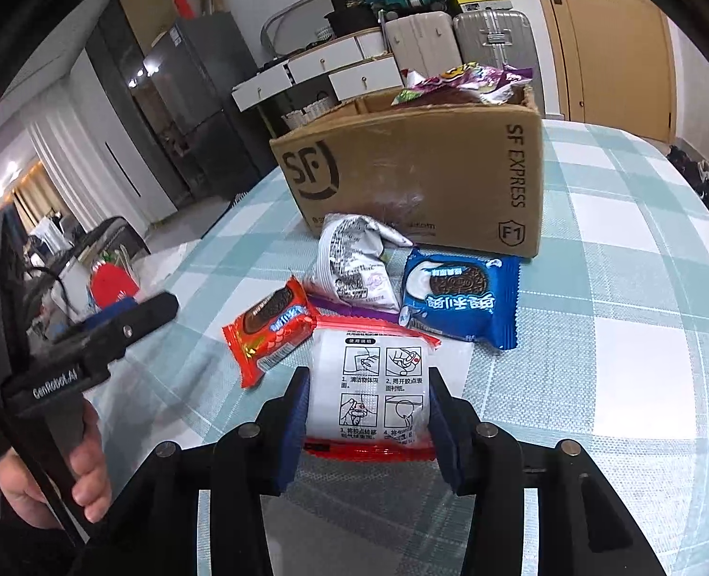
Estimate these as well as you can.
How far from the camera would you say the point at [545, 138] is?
About 329 millimetres
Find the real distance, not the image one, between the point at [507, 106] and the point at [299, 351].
About 217 millimetres
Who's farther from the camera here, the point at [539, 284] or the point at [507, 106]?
The point at [539, 284]
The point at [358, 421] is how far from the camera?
About 99 millimetres
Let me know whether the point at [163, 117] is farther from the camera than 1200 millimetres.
Yes
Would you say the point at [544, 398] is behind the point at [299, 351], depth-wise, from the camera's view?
No
